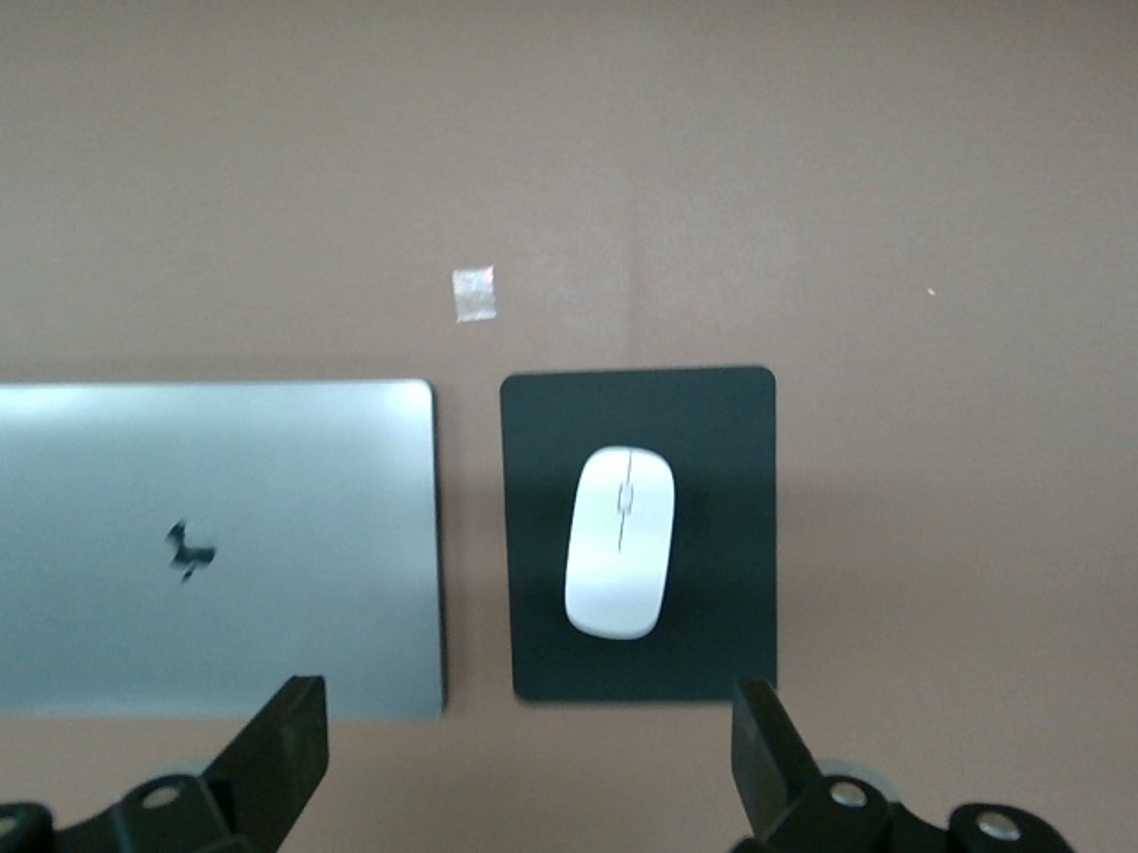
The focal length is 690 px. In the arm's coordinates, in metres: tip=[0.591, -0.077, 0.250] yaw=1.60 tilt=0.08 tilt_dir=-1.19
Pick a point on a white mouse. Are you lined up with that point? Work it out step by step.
White mouse: at (626, 487)
Spot straight below the gripper: (588, 493)
Error right in the picture ≈ 0.022 m
Error up in the picture ≈ 0.003 m
Picture right, in the arm's axes = (cos(yaw), sin(yaw)) = (cos(1.60), sin(1.60)) = (-0.029, 1.000)
Picture up, in the arm's axes = (-sin(yaw), cos(yaw)) = (-1.000, -0.029)
Move = error right · picture right + error up · picture up = 0.022 · (-0.029, 1.000) + 0.003 · (-1.000, -0.029) = (-0.004, 0.022) m
Target = tip + move = (0.591, -0.077) + (-0.004, 0.022) = (0.587, -0.055) m
Length of the move = √((-0.004)² + 0.022²) = 0.022 m
Lined up (within 0.02 m)? 0.022 ≥ 0.02, so no
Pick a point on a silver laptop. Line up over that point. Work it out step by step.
Silver laptop: at (216, 541)
Spot straight below the gripper: (588, 493)
Error right in the picture ≈ -0.231 m
Error up in the picture ≈ -0.030 m
Picture right, in the arm's axes = (cos(yaw), sin(yaw)) = (cos(1.60), sin(1.60)) = (-0.029, 1.000)
Picture up, in the arm's axes = (-sin(yaw), cos(yaw)) = (-1.000, -0.029)
Move = error right · picture right + error up · picture up = -0.231 · (-0.029, 1.000) + (-0.030) · (-1.000, -0.029) = (0.037, -0.230) m
Target = tip + move = (0.591, -0.077) + (0.037, -0.230) = (0.628, -0.307) m
Length of the move = √(0.037² + (-0.230)²) = 0.233 m
Lined up already (within 0.02 m)? 0.233 ≥ 0.02, so no
